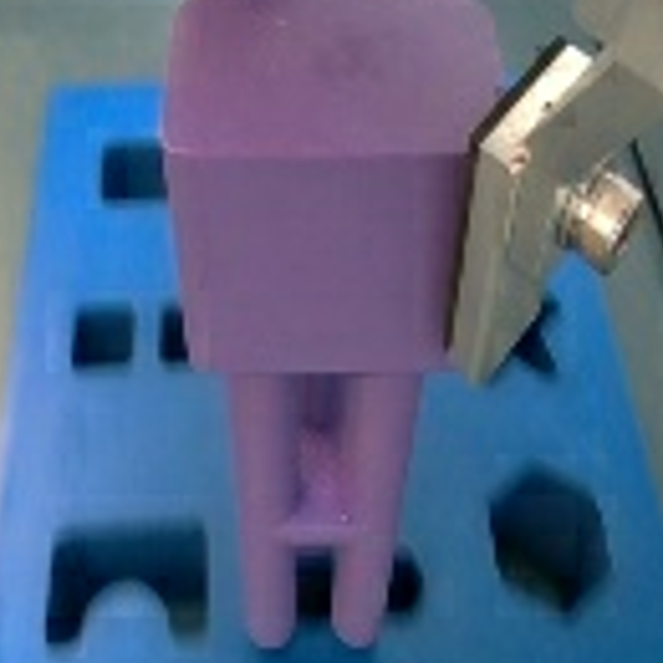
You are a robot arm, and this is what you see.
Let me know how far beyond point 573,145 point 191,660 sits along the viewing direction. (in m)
0.135m.

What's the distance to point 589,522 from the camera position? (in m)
0.276m.

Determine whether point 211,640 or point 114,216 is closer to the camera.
Point 211,640.

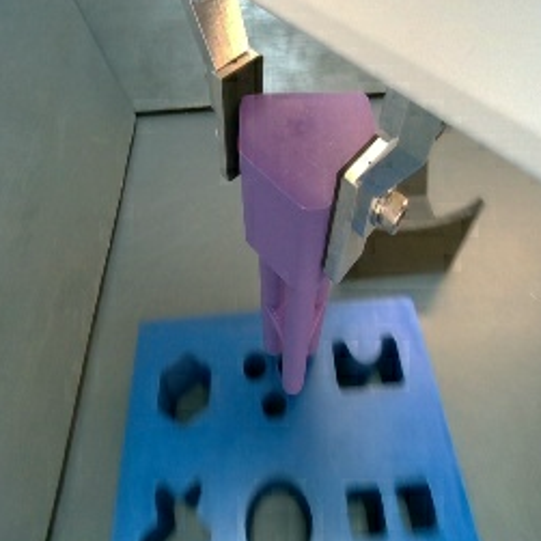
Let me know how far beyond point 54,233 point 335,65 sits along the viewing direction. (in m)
0.149m.

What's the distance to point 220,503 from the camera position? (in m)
0.214m.

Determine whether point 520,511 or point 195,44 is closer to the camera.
Point 520,511.

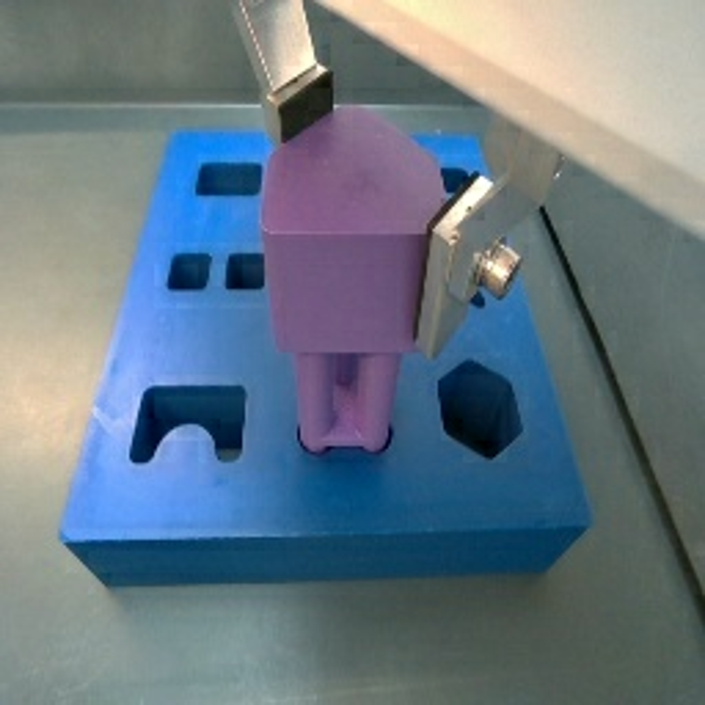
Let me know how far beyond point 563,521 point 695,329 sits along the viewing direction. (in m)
0.058m.

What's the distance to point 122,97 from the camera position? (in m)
0.419m.

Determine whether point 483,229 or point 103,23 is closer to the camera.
Point 483,229.

